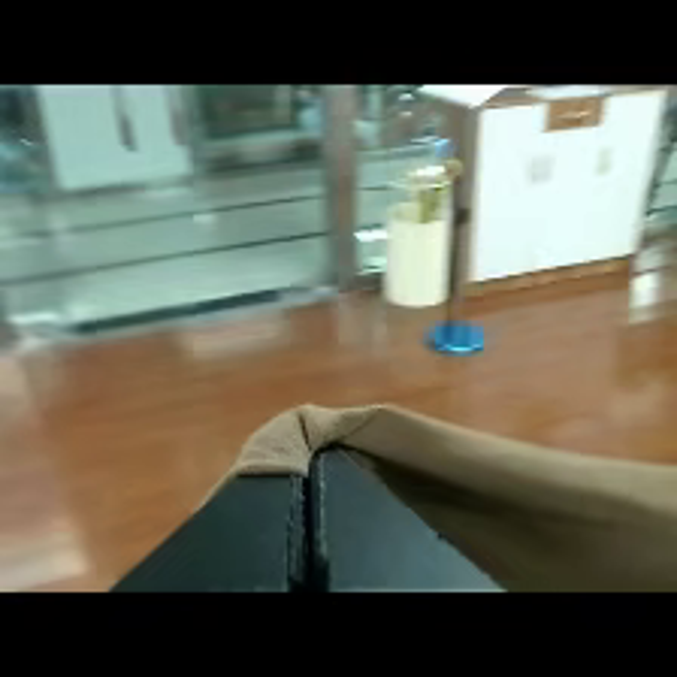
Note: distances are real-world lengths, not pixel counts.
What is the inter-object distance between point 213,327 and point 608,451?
79.6 cm

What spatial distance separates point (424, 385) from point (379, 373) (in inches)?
3.53

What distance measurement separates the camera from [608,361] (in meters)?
1.313

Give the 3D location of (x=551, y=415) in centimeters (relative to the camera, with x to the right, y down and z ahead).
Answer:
(38.3, 10.6, 118.0)

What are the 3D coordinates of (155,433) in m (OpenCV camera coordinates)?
(-0.262, 0.137, 1.189)

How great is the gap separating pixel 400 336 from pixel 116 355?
0.558 meters

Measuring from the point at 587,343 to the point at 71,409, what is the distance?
3.126 feet

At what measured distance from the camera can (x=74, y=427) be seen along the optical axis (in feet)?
3.980

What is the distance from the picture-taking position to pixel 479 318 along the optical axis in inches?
58.11

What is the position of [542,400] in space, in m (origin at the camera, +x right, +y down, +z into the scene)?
(0.380, 0.084, 1.215)

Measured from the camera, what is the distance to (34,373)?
137.9 centimetres

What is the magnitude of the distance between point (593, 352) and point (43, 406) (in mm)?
999

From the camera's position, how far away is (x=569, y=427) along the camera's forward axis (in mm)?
1148

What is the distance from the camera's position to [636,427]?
1.140m

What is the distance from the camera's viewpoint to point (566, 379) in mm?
1269

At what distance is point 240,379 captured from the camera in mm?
1322

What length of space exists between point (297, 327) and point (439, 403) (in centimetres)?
38.2

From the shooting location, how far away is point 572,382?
126.1 centimetres
